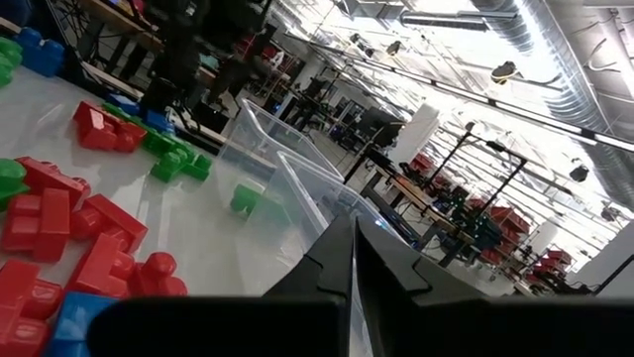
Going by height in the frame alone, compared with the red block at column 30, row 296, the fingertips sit higher.
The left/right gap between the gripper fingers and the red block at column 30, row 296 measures 19.7 centimeters left.
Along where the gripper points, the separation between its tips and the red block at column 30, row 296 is 7.0 centimeters.
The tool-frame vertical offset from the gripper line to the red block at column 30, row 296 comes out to 8.9 centimeters down.
